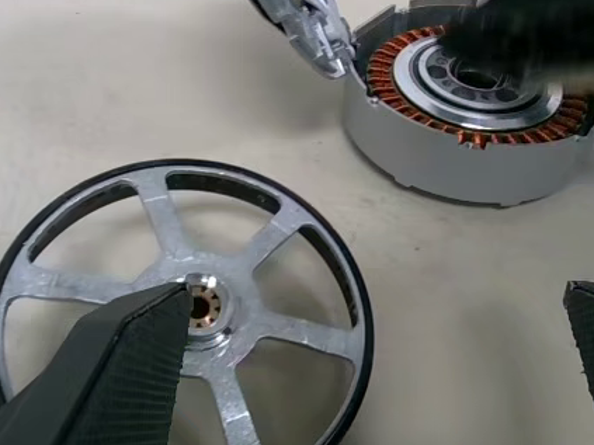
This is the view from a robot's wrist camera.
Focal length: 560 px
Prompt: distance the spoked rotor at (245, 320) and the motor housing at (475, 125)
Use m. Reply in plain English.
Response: Between the spoked rotor at (245, 320) and the motor housing at (475, 125), the distance is 0.098 meters.

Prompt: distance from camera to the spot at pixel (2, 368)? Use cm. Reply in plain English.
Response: From the lens, the spot at pixel (2, 368) is about 10.6 centimeters away.

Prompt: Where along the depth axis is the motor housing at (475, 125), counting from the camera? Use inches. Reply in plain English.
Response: The camera sees the motor housing at (475, 125) at a depth of 6.6 inches.

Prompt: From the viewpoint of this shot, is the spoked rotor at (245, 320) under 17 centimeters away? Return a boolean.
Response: True

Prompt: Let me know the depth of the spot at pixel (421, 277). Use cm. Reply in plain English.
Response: Measured from the camera, the spot at pixel (421, 277) is 15.2 centimeters away.

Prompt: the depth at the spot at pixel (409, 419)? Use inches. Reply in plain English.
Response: The range from the camera to the spot at pixel (409, 419) is 4.7 inches.

